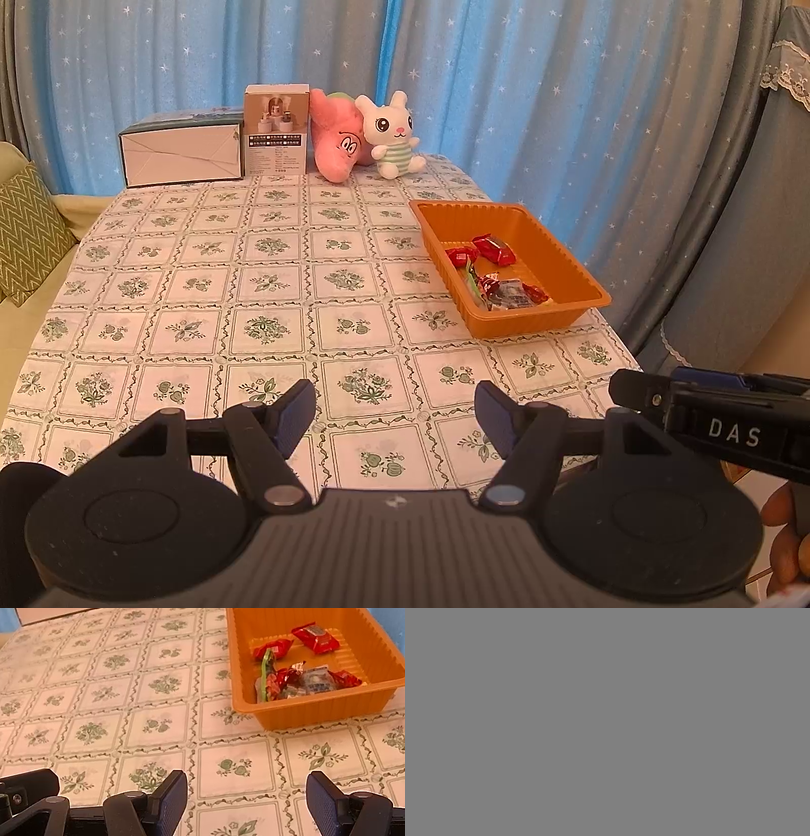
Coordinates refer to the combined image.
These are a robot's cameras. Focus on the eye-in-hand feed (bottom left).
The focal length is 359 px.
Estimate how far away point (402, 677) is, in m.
0.405
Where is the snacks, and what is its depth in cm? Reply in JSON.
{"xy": [299, 670], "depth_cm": 49.1}
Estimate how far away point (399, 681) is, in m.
0.386
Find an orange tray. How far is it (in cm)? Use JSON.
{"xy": [381, 645], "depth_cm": 45.8}
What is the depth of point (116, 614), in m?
0.778
